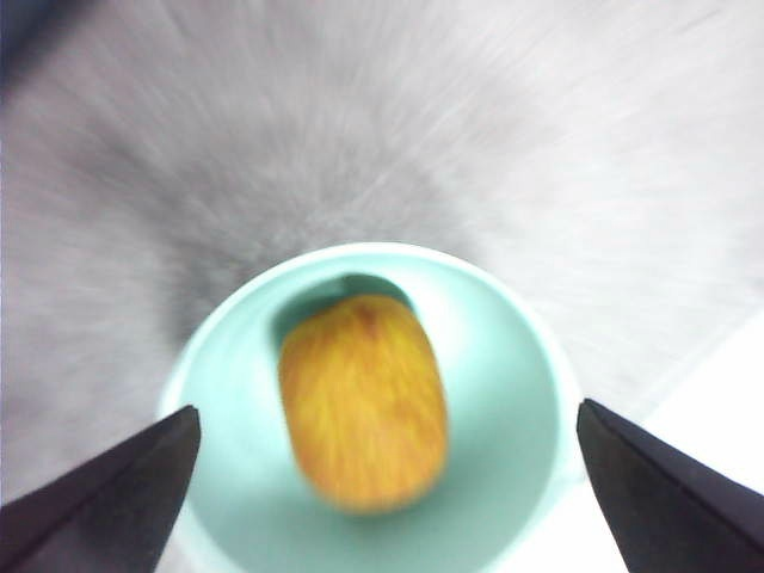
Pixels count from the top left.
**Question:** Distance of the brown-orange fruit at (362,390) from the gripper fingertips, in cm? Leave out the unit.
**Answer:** 4.5

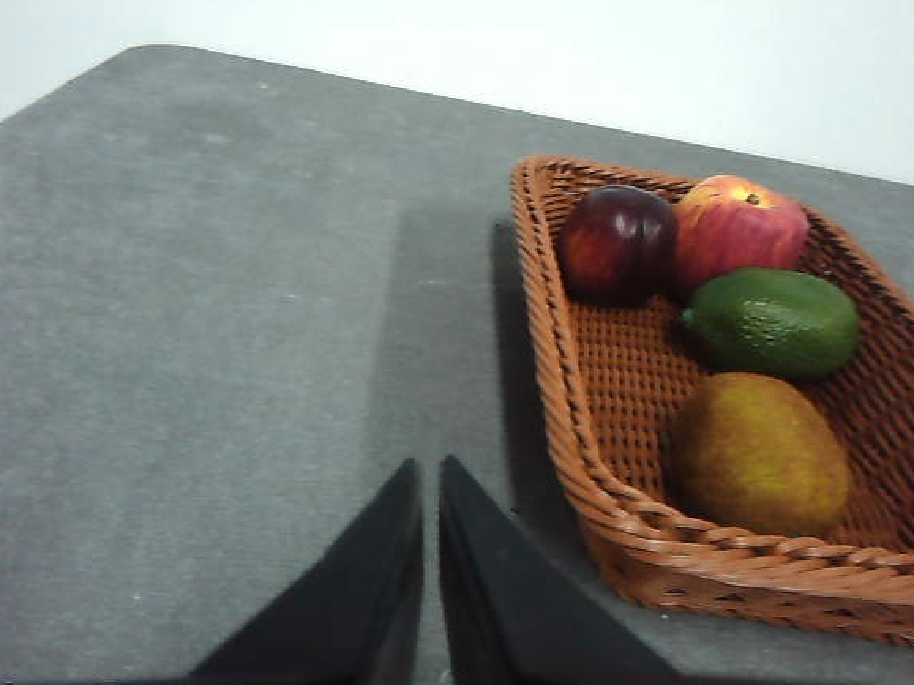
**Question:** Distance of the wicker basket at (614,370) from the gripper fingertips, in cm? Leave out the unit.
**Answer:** 24.1

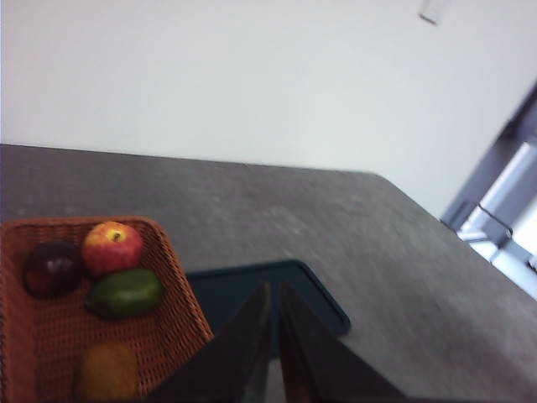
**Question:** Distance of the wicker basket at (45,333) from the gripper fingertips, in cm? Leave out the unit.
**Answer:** 39.1

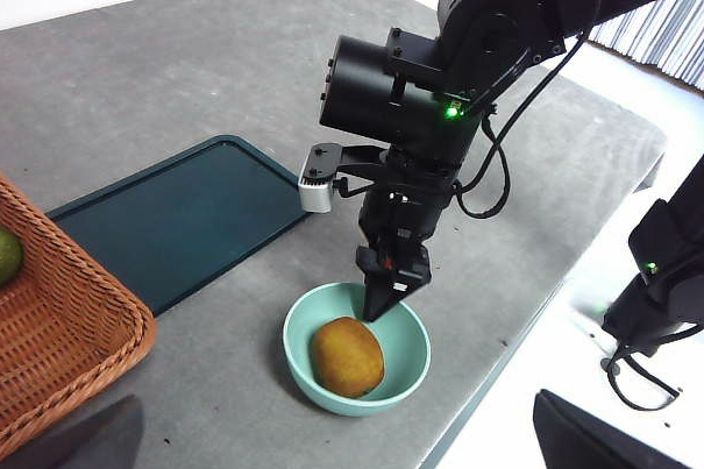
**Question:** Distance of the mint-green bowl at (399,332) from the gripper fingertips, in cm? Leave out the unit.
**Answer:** 34.0

